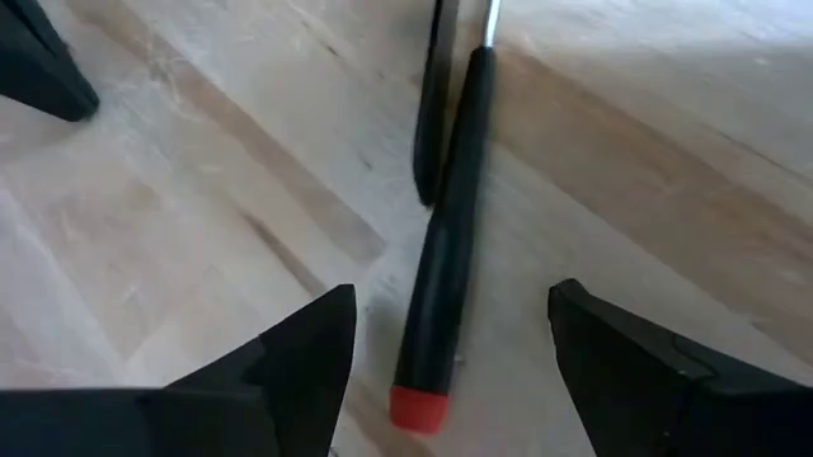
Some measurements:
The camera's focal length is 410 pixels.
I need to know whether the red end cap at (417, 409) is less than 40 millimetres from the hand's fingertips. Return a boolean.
true
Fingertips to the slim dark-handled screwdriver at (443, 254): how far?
It's 0.013 metres.
